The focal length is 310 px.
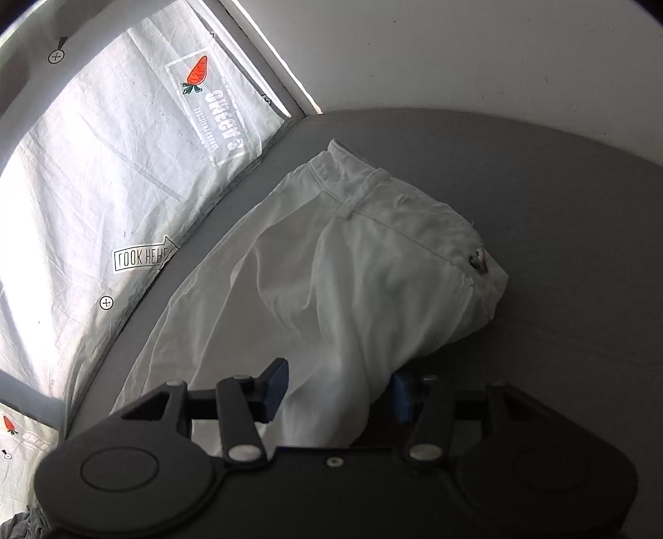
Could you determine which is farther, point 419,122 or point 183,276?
point 183,276

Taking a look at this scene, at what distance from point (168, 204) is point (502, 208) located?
506 millimetres

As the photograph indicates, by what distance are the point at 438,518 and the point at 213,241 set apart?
458 mm

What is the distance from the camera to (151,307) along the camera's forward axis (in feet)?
1.431

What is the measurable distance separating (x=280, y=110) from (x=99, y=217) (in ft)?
1.263

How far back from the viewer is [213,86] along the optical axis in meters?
0.404

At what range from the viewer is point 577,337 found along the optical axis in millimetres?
149

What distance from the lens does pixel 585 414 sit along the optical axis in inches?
4.89

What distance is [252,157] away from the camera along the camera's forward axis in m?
0.507

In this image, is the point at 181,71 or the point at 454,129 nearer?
the point at 454,129

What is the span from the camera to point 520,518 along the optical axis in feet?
0.110

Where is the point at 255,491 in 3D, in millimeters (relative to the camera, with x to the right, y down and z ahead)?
(-15, 36, 45)

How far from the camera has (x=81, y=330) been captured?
1.429 ft

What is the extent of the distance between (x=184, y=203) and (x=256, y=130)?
7.27 inches

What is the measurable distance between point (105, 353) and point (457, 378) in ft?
1.933

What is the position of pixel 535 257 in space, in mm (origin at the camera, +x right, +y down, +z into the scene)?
(143, -23, 190)

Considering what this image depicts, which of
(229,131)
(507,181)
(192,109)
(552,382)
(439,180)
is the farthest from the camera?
(229,131)

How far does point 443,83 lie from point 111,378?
0.653 meters

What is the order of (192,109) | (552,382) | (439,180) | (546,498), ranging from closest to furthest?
(546,498)
(552,382)
(439,180)
(192,109)

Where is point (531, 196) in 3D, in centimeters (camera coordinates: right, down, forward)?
(16.2, -7.8, 21.5)

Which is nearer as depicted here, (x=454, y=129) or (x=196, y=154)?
(x=454, y=129)

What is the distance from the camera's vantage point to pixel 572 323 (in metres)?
0.155

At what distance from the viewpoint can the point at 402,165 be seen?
12.36 inches
